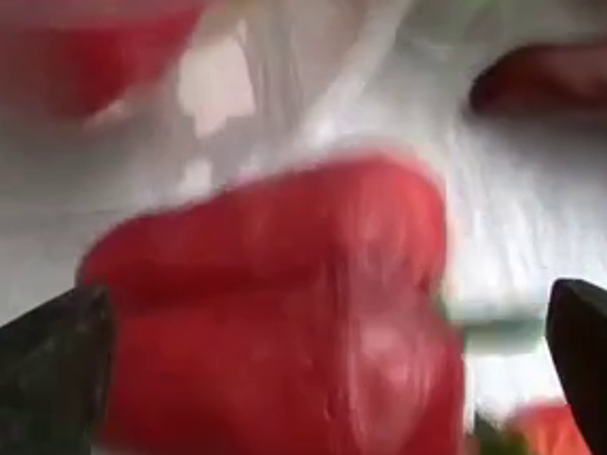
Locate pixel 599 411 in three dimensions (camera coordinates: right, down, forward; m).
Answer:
(0.040, 0.025, 0.097)

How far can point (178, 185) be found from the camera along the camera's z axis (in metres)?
0.192

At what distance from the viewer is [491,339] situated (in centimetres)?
19.0

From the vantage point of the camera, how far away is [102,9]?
0.132m

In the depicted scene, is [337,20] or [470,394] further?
[337,20]

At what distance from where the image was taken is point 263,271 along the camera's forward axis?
0.119 m

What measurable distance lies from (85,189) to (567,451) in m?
0.134

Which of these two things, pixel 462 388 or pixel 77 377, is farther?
pixel 462 388

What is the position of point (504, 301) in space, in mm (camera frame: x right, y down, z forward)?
(55, 20, 196)

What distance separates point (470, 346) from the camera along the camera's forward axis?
18.8 centimetres

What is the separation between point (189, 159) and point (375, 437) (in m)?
0.113

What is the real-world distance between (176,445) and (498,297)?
0.372 ft

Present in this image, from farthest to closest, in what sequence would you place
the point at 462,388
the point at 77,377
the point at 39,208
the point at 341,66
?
the point at 341,66 → the point at 39,208 → the point at 462,388 → the point at 77,377

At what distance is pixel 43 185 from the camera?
184mm

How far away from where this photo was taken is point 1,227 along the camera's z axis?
17.7 cm

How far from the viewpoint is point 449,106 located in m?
0.224

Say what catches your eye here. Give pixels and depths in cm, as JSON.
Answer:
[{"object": "red pepper", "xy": [292, 339], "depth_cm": 11.2}]
